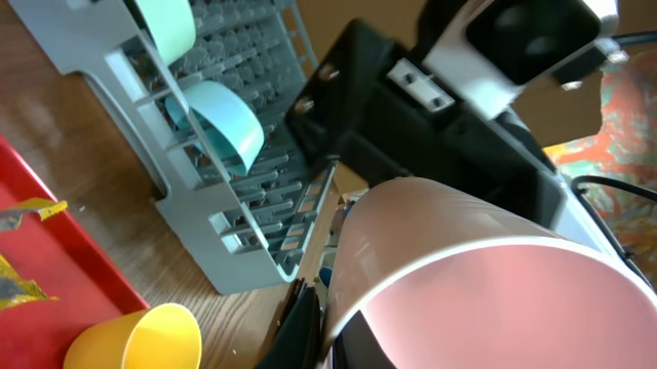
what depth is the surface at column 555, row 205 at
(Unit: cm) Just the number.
15.9
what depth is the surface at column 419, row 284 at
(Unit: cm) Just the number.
12.7
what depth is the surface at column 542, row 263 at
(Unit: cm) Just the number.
9.2
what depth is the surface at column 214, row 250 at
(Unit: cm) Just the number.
40.4
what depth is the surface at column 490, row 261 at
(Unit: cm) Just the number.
11.2
